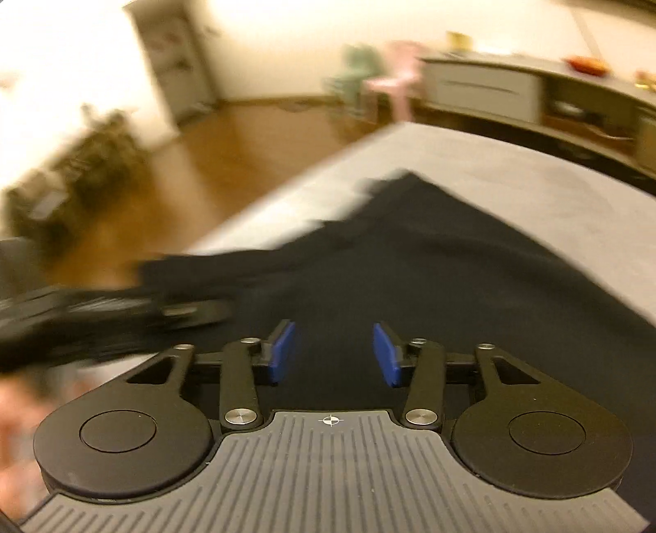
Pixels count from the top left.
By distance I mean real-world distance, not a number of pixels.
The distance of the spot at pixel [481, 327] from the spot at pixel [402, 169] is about 0.291 meters.
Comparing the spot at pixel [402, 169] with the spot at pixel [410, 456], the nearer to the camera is the spot at pixel [410, 456].
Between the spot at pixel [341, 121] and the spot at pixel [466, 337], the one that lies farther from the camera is the spot at pixel [341, 121].
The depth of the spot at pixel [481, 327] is 0.219 meters.
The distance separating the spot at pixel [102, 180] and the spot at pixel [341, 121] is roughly 2.751 meters.
